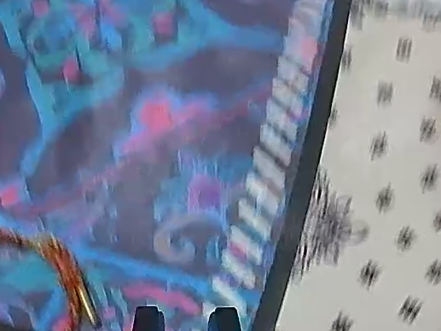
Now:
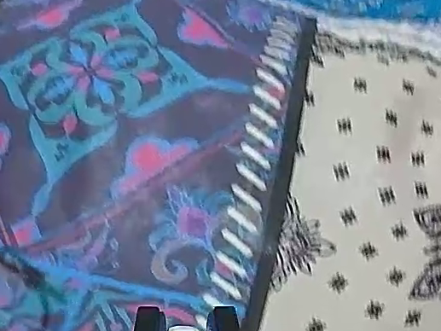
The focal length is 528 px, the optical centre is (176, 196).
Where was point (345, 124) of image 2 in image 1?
[384, 93]
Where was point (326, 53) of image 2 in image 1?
[365, 13]
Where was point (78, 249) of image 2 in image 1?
[72, 216]
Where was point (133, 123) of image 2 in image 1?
[143, 74]
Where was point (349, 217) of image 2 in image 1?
[385, 198]
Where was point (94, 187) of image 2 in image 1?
[94, 144]
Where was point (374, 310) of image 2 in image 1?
[410, 313]
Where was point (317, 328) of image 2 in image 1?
[343, 326]
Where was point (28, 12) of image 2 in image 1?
out of view
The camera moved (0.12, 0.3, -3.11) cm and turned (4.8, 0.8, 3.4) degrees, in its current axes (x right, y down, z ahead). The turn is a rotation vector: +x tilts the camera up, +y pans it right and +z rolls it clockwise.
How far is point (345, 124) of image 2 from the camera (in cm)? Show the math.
Same point in image 1: (384, 93)
Lens distortion: too large to triangulate
Estimated depth: about 22.7 cm
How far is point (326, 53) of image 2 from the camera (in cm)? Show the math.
Same point in image 1: (365, 13)
Lens distortion: too large to triangulate
Estimated depth: about 24.9 cm
